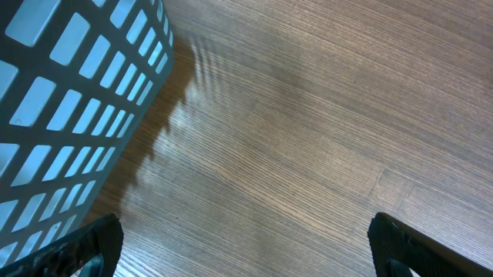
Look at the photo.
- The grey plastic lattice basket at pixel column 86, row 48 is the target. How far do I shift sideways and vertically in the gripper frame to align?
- left by 89 millimeters and up by 57 millimeters
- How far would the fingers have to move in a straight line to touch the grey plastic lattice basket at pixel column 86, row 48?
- 130 millimeters
